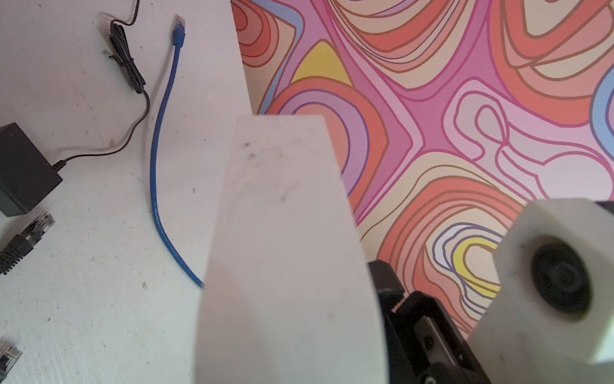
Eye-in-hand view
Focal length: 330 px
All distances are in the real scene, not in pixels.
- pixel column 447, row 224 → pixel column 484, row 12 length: 0.324 m
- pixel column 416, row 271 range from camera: 0.634 m
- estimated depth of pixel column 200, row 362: 0.058 m
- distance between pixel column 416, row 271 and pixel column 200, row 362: 0.623 m
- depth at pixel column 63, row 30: 0.265 m
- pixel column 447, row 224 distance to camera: 0.599 m
